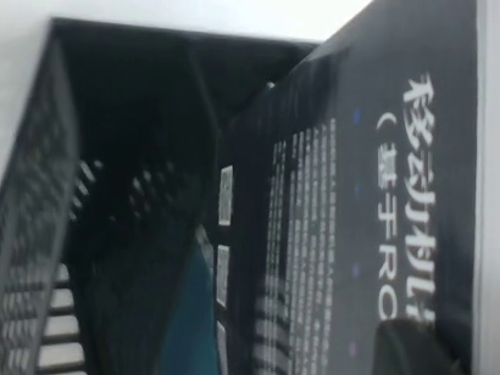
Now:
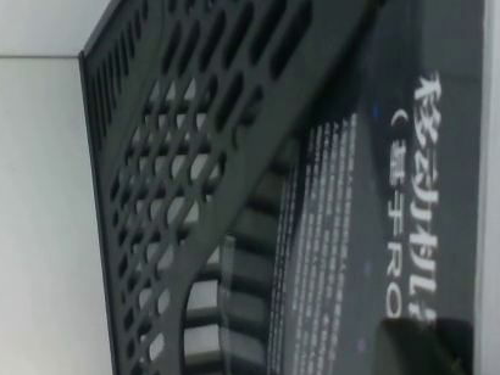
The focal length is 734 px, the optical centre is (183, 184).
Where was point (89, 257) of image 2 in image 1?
out of view
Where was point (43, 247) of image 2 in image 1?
out of view
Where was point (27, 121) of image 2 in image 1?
out of view
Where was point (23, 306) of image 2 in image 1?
out of view
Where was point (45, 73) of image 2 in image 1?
out of view
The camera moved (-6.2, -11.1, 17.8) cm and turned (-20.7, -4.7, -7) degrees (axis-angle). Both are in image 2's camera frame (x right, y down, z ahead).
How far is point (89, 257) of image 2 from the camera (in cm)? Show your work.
In image 1: out of view, so can't triangulate
Depth by eye ~ 43.5 cm
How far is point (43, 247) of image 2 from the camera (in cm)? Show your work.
In image 1: out of view, so can't triangulate
Depth by eye ~ 42.7 cm
